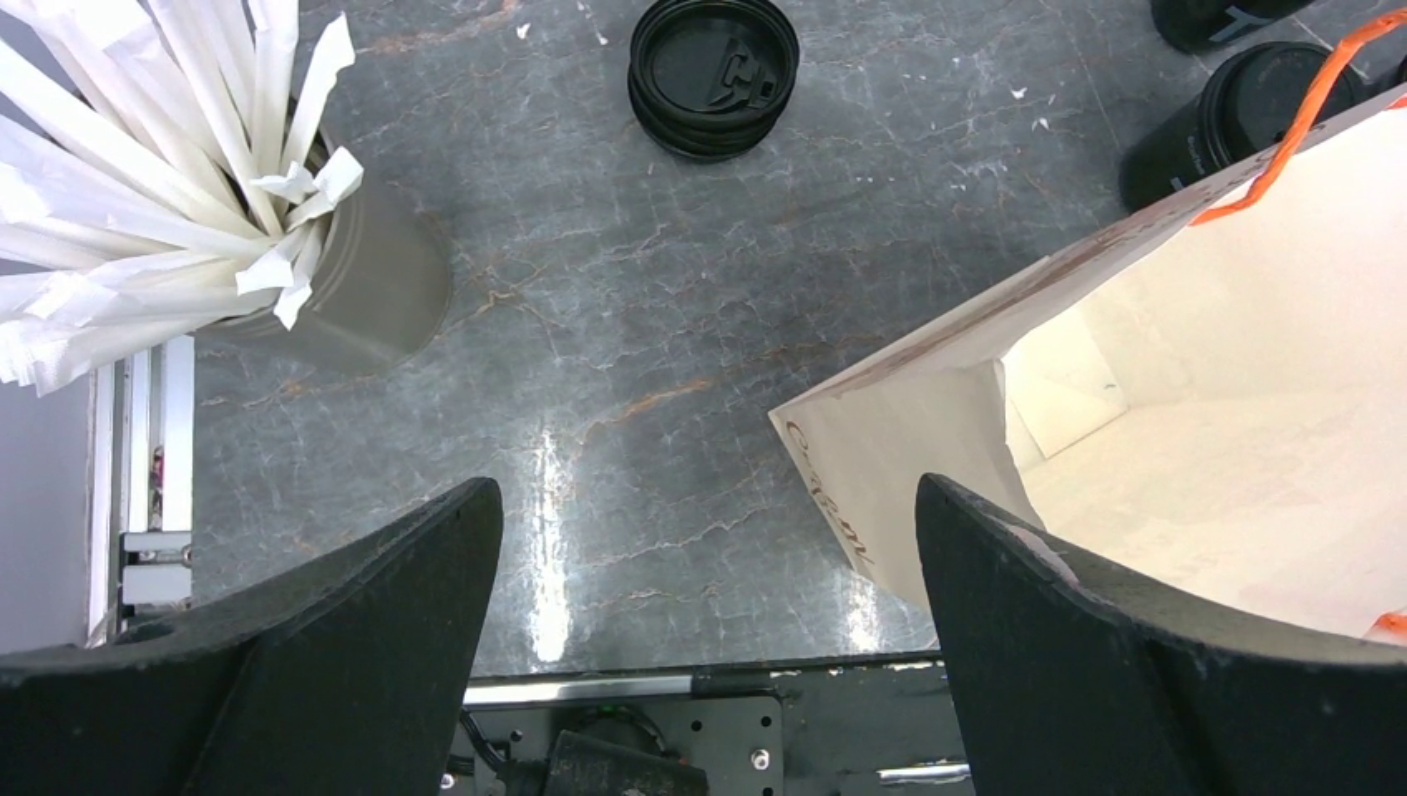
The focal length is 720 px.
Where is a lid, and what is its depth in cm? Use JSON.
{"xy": [715, 50], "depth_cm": 40.4}
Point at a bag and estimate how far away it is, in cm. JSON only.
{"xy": [1155, 393], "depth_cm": 42.2}
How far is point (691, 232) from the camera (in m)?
0.434
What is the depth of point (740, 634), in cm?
42.2
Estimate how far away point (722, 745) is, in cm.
40.9
